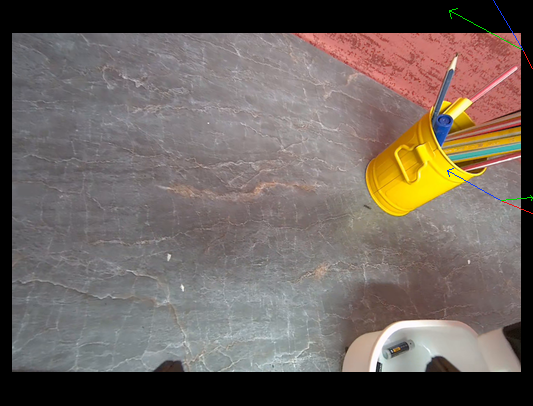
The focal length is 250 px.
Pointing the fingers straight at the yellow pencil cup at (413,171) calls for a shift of 12.7 cm to the right and 1.0 cm up.
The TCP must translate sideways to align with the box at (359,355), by 5.1 cm to the right.
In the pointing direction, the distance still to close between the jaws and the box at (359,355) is 9.5 cm.
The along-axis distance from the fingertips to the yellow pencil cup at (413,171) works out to 22.6 cm.
